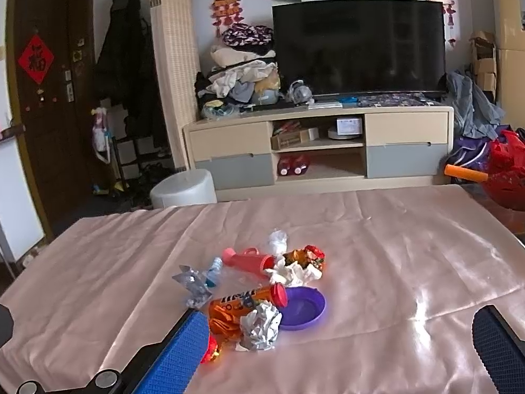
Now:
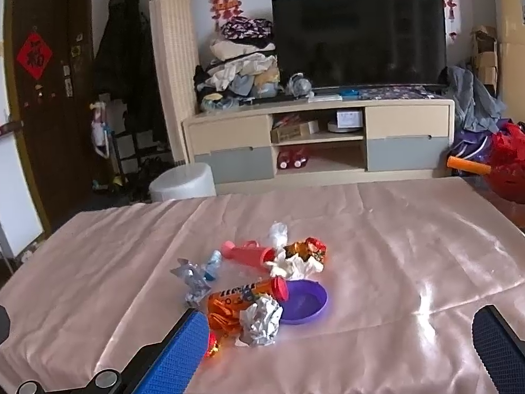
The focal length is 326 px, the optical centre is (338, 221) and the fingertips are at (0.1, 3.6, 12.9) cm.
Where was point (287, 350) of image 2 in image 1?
[286, 355]
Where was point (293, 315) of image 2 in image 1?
[292, 321]
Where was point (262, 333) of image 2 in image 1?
[262, 338]
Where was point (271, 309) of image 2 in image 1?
[271, 315]
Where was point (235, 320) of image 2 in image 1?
[236, 325]
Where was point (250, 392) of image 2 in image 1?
out of view
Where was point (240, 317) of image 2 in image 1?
[241, 322]
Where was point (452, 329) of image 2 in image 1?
[448, 335]
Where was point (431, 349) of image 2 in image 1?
[426, 354]
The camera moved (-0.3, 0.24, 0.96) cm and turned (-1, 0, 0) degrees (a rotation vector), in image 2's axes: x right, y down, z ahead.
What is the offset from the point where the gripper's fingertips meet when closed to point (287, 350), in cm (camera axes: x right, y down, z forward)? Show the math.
In image 1: (286, 355)
Lens distortion: small
With the camera's turn undone = (286, 355) rotated by (1, 0, 0) degrees = (286, 348)
Parallax in y = 348 - 350 = -2 px, too small to triangulate
Depth by eye ~ 32.0 cm
Right of the camera ~ -5.3 cm
Down from the camera ~ 13.6 cm
From the fingertips = (right, down, depth) - fingertips = (-5.3, 13.6, 32.0) - (0.1, 3.6, 12.9) = (-5.4, 10.0, 19.1) cm
Between the fingers? no
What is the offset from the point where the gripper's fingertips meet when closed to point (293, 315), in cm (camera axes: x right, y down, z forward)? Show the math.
In image 1: (292, 321)
Lens distortion: small
With the camera's turn undone = (292, 321) rotated by (1, 0, 0) degrees = (292, 315)
Parallax in x = 292 - 293 = -1 px, too small to triangulate
Depth by eye ~ 36.8 cm
Right of the camera ~ -5.3 cm
Down from the camera ~ 11.0 cm
From the fingertips = (right, down, depth) - fingertips = (-5.3, 11.0, 36.8) - (0.1, 3.6, 12.9) = (-5.4, 7.4, 23.9) cm
Between the fingers? no
